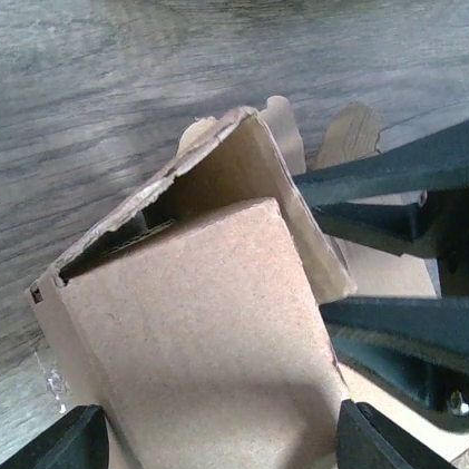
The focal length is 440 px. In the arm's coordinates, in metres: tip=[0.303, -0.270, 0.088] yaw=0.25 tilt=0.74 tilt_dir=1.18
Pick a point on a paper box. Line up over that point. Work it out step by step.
Paper box: at (178, 316)
Going straight down, the gripper lands at: (222, 430)
Error right in the image ≈ -0.017 m
Error up in the image ≈ 0.024 m
Image right, in the arm's axes = (cos(yaw), sin(yaw)) = (cos(0.25), sin(0.25)) = (0.969, 0.247)
Image up, in the arm's axes = (-sin(yaw), cos(yaw)) = (-0.247, 0.969)
Move = error right * image right + error up * image up = -0.017 * (0.969, 0.247) + 0.024 * (-0.247, 0.969) = (-0.022, 0.019) m
New position = tip + move = (0.303, -0.270) + (-0.022, 0.019) = (0.281, -0.251) m
Length of the move = sqrt((-0.022)^2 + 0.019^2) = 0.029 m
Already lined up (within 0.02 m)? 0.029 >= 0.02, so no
